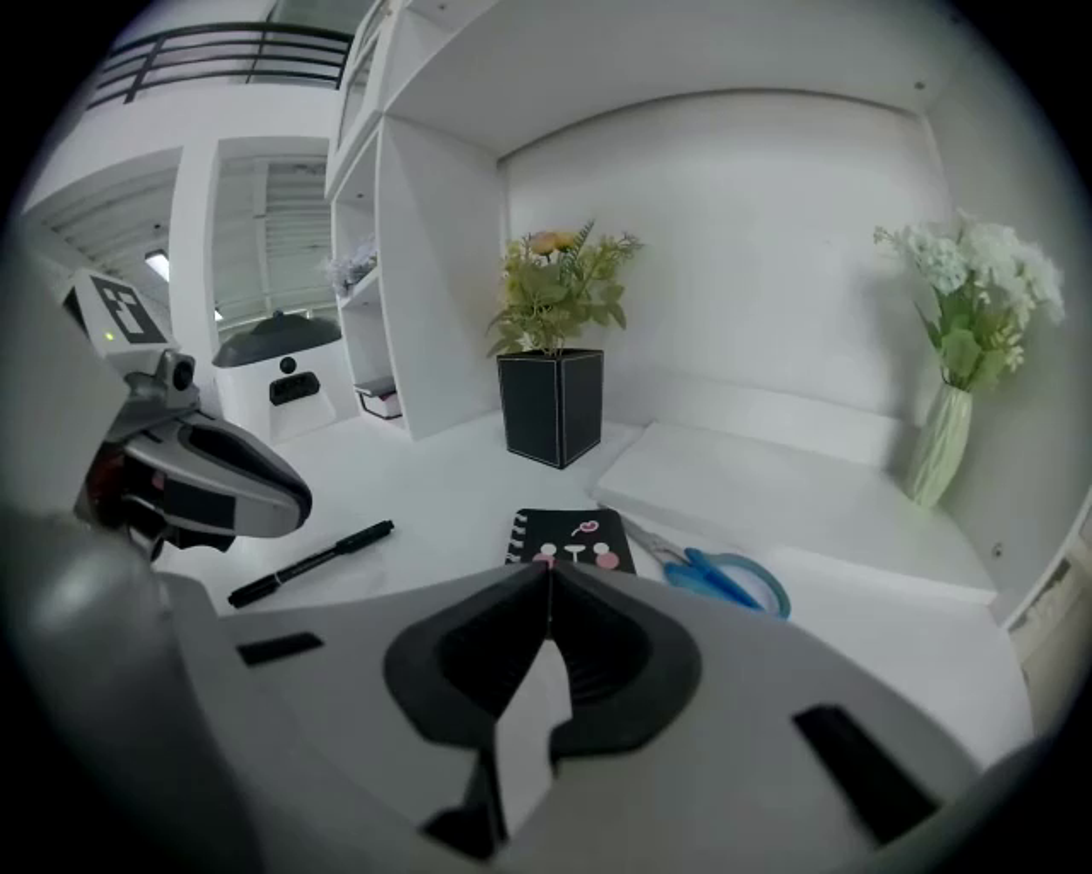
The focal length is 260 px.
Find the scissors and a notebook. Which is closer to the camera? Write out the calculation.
Scissors: at (729, 579), depth ≈ 12.5 cm
Notebook: at (572, 541), depth ≈ 16.9 cm
Comparison: 12.5 < 16.9
Answer: scissors
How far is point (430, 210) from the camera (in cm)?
29.0
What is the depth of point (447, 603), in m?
0.066
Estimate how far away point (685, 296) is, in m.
0.298
